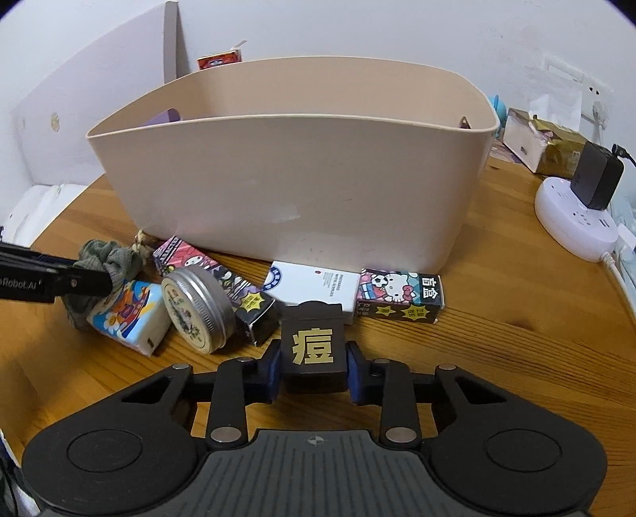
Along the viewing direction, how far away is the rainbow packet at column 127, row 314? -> about 166 mm
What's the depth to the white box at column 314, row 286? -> about 186 mm
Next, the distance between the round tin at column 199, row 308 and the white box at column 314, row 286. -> about 73 mm
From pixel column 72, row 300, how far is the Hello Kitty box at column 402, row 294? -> about 229 mm
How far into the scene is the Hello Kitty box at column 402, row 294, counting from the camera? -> about 168 mm
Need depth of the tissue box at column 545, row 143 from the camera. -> about 274 mm
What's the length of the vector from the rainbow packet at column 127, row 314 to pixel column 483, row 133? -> about 226 mm
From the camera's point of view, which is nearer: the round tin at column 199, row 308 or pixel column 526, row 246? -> the round tin at column 199, row 308
